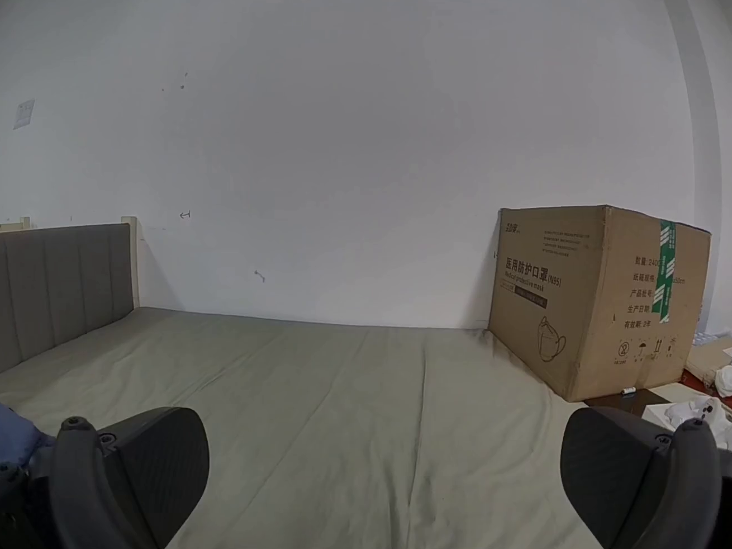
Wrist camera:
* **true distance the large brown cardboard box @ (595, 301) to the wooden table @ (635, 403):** 13.0 inches
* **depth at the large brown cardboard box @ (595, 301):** 25.0 inches
